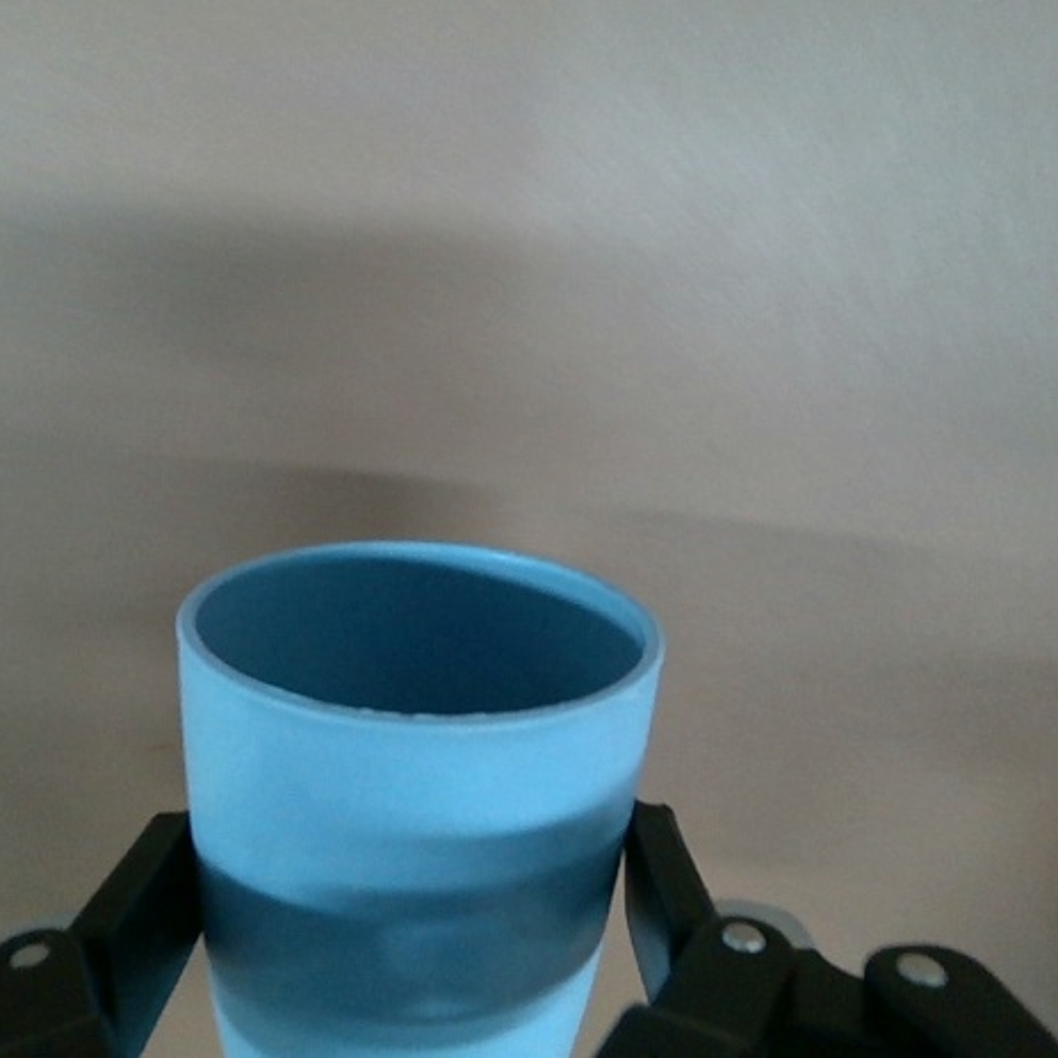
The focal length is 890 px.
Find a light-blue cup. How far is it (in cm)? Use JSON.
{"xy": [397, 876], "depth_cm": 12.0}
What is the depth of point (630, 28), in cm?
21.3
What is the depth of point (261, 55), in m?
0.221
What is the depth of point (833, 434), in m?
0.241
